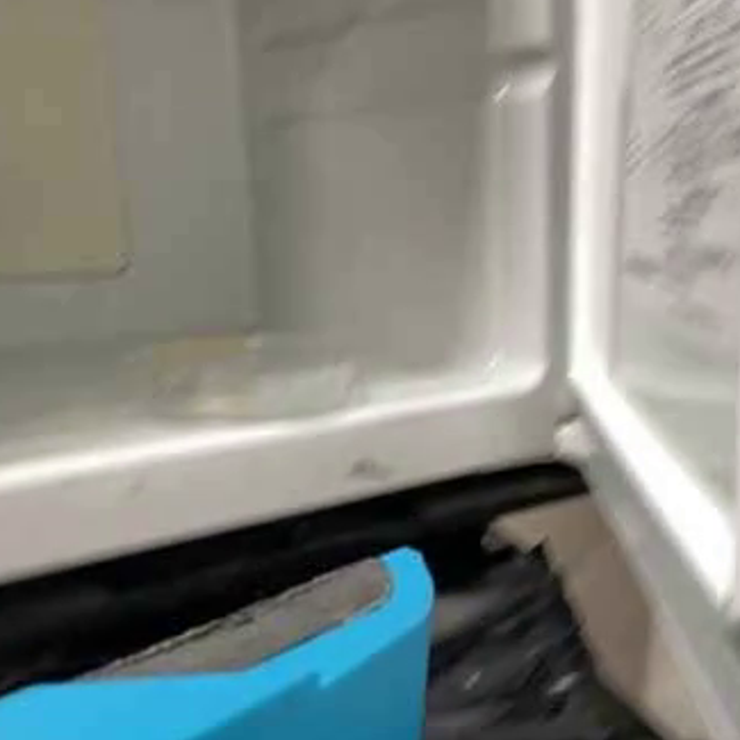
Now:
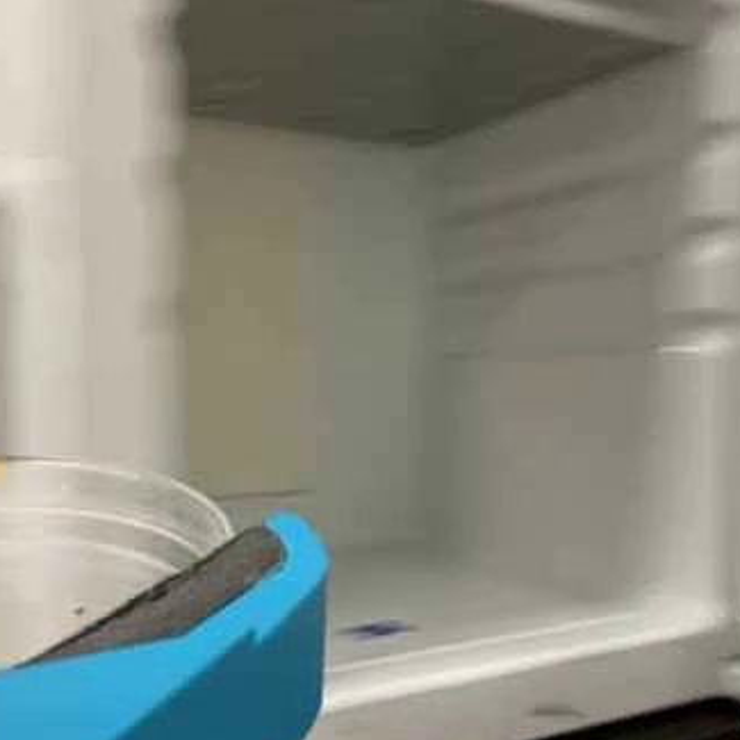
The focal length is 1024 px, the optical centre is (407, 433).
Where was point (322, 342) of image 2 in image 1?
[131, 109]
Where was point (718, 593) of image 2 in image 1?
[543, 351]
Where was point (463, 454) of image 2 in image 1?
[295, 228]
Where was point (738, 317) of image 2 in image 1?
[556, 52]
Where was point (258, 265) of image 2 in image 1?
[47, 19]
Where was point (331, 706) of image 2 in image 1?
[116, 475]
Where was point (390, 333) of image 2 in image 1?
[208, 98]
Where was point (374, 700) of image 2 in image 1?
[165, 467]
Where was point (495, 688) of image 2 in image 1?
[300, 451]
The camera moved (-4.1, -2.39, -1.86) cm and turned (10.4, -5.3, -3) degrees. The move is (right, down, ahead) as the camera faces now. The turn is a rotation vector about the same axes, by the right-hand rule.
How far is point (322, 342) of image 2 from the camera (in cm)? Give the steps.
Same point in image 1: (131, 109)
Lens distortion: small
Without the rotation = (131, 109) rotated by (-10.4, 5.3, 3) degrees = (251, 298)
Parallax in x = 251 - 322 = -71 px
Pixels from centre = 251 - 407 = -156 px
Depth = (focal length * move right - pixels from centre * move ahead) / parallax = (1024 * (-4.1) - (-156) * (-1.86)) / (-71) = (-4198.4 - 290.16) / (-71) = -4488.56 / (-71) = 63.2 cm
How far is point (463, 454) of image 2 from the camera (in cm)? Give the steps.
Same point in image 1: (295, 228)
Lens distortion: small
Without the rotation = (295, 228) rotated by (-10.4, 5.3, 3) degrees = (397, 414)
Parallax in x = 397 - 463 = -66 px
Pixels from centre = 397 - 407 = -10 px
Depth = (focal length * move right - pixels from centre * move ahead) / parallax = (1024 * (-4.1) - (-10) * (-1.86)) / (-66) = (-4198.4 - 18.6) / (-66) = -4217 / (-66) = 63.9 cm
